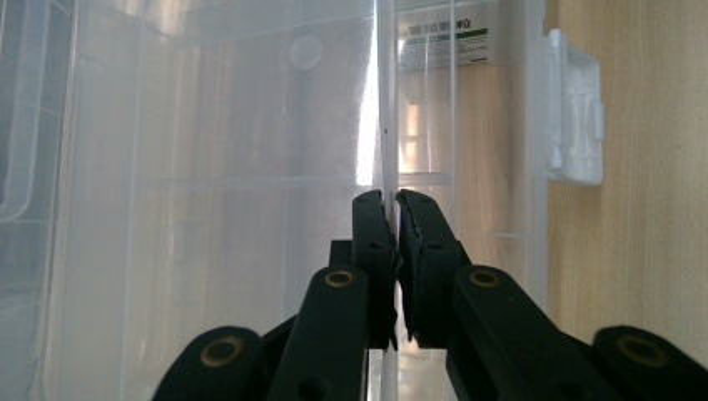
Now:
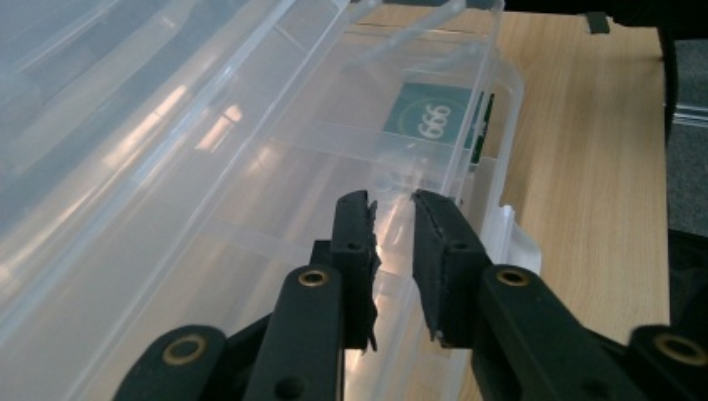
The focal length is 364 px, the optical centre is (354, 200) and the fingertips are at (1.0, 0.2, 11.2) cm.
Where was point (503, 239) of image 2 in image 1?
[558, 76]
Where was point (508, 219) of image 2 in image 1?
[559, 49]
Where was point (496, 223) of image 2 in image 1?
[545, 59]
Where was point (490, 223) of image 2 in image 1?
[537, 62]
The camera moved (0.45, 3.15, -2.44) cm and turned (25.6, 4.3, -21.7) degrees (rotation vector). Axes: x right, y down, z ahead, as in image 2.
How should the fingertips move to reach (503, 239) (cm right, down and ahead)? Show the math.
Match in image 1: (558, 76)
Lens distortion: small
Without the rotation = (558, 76) rotated by (-25.6, -4.3, 21.7) degrees = (523, 316)
Disparity in y = 316 − 239 = 77 px
Pixels from centre = 316 − 200 = 116 px
Depth = (focal length × move down − pixels from centre × move ahead) / disparity = (364 × 3.15 − 116 × (-2.44)) / 77 = (1146.6 − (-283.04)) / 77 = 1429.64 / 77 = 18.6 cm
Right of the camera = (x − centre x) × depth / focal length = (503 − 354) × 18.6 / 364 = 7.6 cm
Down from the camera = (y − centre y) × depth / focal length = (239 − 200) × 18.6 / 364 = 2.0 cm
From the fingertips = (right, down, depth) − fingertips = (7.6, 2.0, 18.6) − (1.0, 0.2, 11.2) = (6.6, 1.8, 7.4) cm
Would closing now pinch that exact spot? no
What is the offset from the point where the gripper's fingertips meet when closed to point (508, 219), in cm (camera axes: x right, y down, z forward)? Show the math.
Match in image 1: (559, 49)
Lens distortion: small
Without the rotation = (559, 49) rotated by (-25.6, -4.3, 21.7) degrees = (527, 292)
Disparity in y = 292 − 219 = 73 px
Pixels from centre = 292 − 200 = 92 px
Depth = (focal length × move down − pixels from centre × move ahead) / disparity = (364 × 3.15 − 92 × (-2.44)) / 73 = (1146.6 − (-224.48)) / 73 = 1371.08 / 73 = 18.8 cm
Right of the camera = (x − centre x) × depth / focal length = (508 − 354) × 18.8 / 364 = 8.0 cm
Down from the camera = (y − centre y) × depth / focal length = (219 − 200) × 18.8 / 364 = 1.0 cm
From the fingertips = (right, down, depth) − fingertips = (8.0, 1.0, 18.8) − (1.0, 0.2, 11.2) = (7.0, 0.8, 7.6) cm
Would closing now pinch that exact spot? no
